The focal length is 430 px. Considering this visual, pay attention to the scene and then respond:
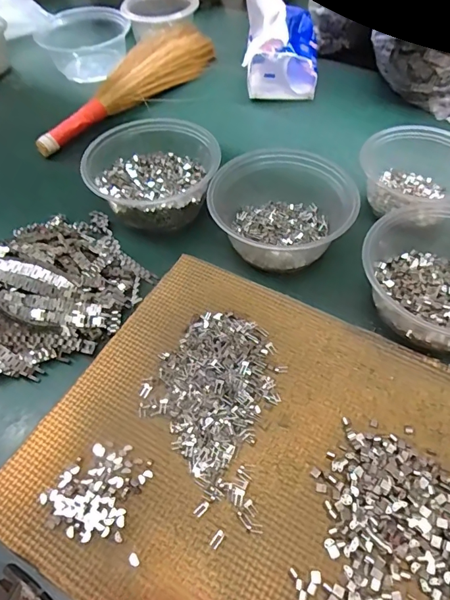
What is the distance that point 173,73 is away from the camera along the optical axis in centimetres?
59.9

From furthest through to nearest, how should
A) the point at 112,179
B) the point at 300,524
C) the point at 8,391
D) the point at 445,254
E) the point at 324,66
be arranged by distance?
the point at 324,66 > the point at 112,179 > the point at 445,254 > the point at 8,391 > the point at 300,524

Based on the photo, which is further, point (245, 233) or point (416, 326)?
point (245, 233)

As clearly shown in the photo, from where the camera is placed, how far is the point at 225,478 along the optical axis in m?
0.291

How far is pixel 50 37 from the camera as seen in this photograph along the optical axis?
608 millimetres

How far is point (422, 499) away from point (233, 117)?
1.608ft

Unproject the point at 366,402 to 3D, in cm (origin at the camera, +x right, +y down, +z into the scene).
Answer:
(10.7, 7.8, 32.3)

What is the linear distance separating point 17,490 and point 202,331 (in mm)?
171

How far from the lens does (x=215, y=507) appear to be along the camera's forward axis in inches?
11.08

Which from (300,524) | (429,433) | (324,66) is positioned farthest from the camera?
(324,66)

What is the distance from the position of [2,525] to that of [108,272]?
0.210 metres

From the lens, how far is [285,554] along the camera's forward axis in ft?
0.866

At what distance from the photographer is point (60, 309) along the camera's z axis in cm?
35.5

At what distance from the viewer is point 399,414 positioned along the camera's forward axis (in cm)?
31.9

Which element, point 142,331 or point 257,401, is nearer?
point 257,401

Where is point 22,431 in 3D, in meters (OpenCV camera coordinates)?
(-0.155, 0.100, 0.327)

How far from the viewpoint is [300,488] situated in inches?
11.31

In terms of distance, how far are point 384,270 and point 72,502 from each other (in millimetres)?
310

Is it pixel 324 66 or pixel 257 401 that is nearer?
pixel 257 401

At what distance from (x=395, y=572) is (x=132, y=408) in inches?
7.95

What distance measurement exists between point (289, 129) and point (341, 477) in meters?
0.431

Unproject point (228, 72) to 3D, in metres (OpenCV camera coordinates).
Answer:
(0.005, -0.337, 0.636)

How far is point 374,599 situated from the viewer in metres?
0.248
